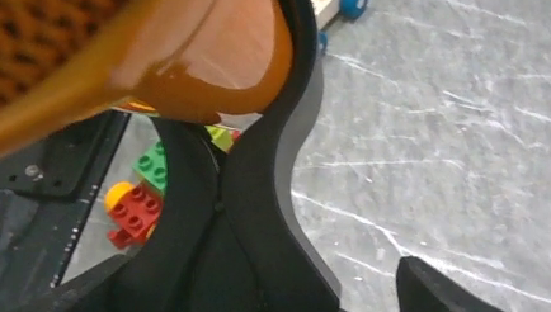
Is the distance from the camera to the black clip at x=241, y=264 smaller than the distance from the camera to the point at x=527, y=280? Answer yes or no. yes
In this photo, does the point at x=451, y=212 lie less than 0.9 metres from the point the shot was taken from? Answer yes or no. yes
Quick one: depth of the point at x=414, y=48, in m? 0.47
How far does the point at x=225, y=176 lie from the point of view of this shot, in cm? 14
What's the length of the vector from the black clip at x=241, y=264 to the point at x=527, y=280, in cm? 26
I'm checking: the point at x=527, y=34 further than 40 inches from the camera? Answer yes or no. no
